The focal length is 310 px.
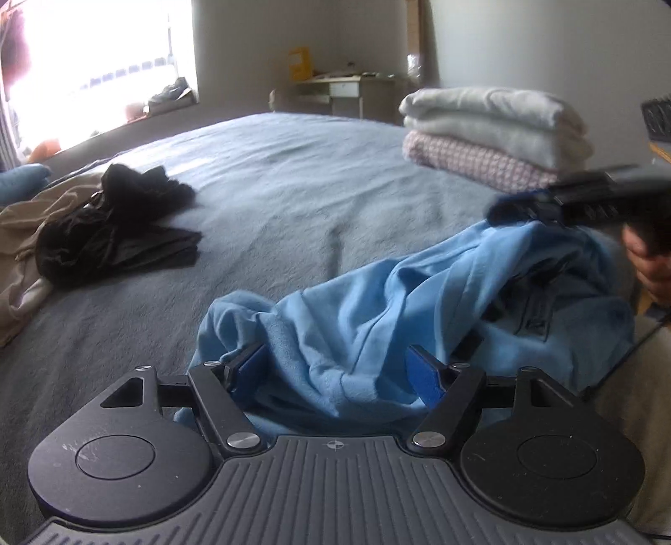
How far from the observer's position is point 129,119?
1753 mm

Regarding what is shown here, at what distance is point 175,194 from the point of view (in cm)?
44.8

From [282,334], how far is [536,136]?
1.280ft

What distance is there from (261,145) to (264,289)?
594 mm

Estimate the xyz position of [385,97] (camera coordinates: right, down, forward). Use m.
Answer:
(0.294, -1.098, 1.681)

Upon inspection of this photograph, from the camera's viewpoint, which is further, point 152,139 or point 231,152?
point 152,139

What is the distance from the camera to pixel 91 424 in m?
0.053

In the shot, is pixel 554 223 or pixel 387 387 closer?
pixel 387 387

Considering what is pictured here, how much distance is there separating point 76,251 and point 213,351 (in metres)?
0.302

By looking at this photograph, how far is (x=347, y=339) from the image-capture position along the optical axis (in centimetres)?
15.3

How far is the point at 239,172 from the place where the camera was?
0.552m

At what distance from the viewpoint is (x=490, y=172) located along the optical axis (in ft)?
1.324

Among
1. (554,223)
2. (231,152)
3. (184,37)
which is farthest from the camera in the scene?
(184,37)

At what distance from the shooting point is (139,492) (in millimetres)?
39

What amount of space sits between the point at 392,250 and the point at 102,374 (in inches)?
10.47

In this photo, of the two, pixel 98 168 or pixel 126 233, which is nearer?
pixel 126 233

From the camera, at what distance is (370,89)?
1603mm

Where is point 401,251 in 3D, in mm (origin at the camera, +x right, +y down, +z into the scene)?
(59, -23, 283)

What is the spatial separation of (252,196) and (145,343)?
28.6 centimetres

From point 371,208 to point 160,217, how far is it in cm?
30.0

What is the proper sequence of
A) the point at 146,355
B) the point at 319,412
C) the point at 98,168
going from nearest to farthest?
the point at 319,412 → the point at 146,355 → the point at 98,168

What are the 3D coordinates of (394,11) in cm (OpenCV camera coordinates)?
(38.0, -177.3, 151.1)

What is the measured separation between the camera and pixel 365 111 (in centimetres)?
164.9
